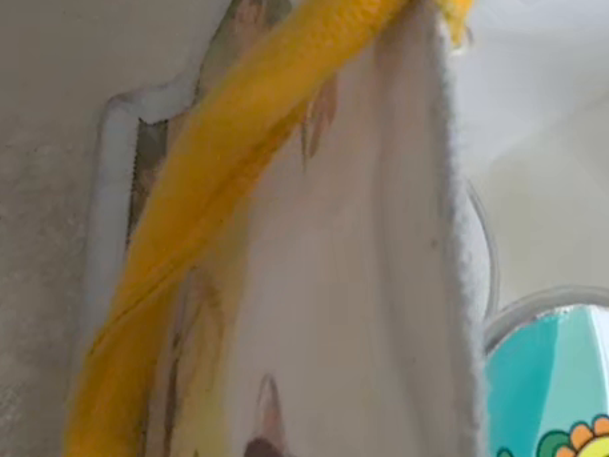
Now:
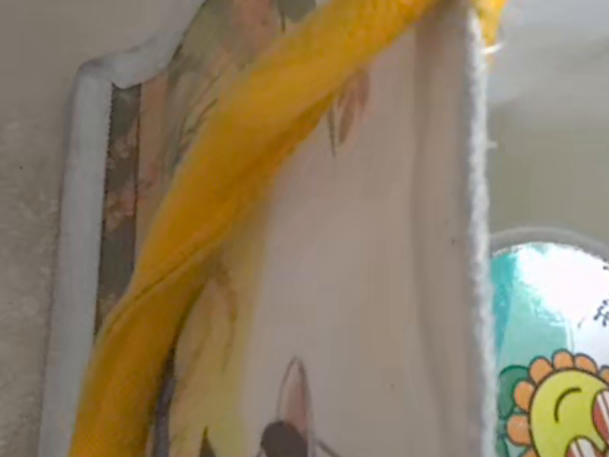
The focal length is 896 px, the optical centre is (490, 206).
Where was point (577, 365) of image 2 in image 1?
out of view
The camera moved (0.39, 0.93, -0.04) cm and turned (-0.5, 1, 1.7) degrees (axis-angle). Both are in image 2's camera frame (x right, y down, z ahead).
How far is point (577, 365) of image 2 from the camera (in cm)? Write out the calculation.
Same point in image 1: out of view, so can't triangulate
Depth by eye: about 16.7 cm
